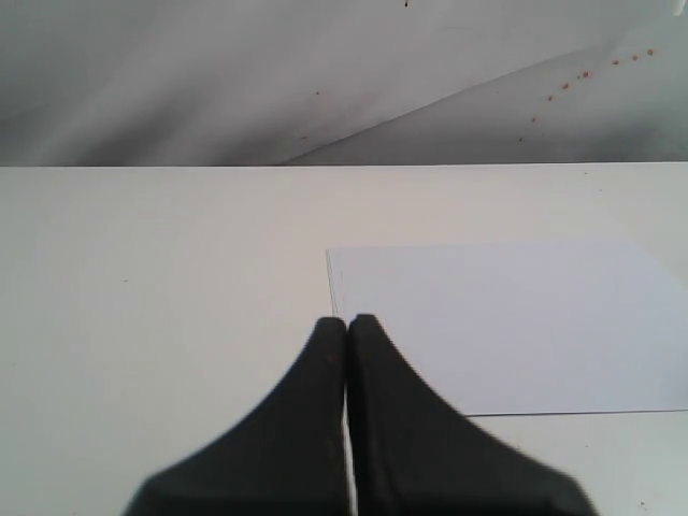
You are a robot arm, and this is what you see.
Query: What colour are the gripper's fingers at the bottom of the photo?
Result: The gripper's fingers are black.
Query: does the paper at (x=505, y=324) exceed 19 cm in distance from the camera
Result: yes
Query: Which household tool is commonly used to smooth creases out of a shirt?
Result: An iron is commonly used to smooth creases out of a shirt.
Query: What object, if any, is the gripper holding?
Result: The gripper isn't holding any object.
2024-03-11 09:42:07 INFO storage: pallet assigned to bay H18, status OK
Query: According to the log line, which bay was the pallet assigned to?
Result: The pallet was assigned to bay H18.
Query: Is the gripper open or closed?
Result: The gripper looks closed, with its two fingers together or very nearly so.
